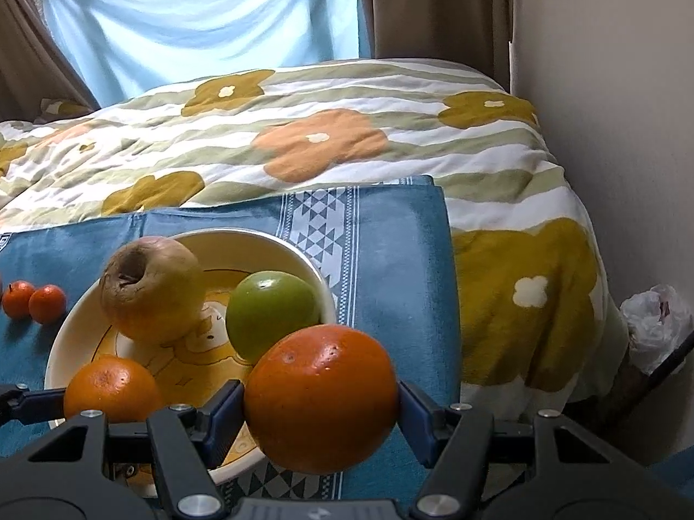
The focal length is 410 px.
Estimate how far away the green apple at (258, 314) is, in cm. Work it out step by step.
Real size ≈ 5.6 cm
Edge pixels: (227, 335), (307, 283)
Apparent size = √((307 − 227)² + (335 − 283)²) = 95 px
Depth = focal length × real size / apparent size = 410 × 5.6 / 95 = 24.2 cm
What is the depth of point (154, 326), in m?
0.237
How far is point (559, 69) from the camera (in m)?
0.810
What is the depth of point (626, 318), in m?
0.531
